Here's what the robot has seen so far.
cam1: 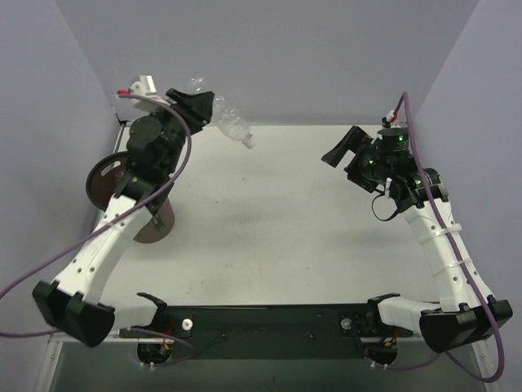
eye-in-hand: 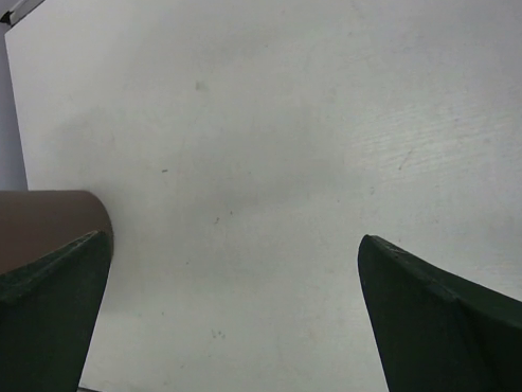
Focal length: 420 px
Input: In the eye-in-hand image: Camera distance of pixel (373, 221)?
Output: Looks like 42.0 cm.
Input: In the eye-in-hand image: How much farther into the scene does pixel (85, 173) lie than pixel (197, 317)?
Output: Pixel (85, 173) is 12.0 cm farther back.
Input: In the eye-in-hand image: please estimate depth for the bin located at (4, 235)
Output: Approximately 50.9 cm.
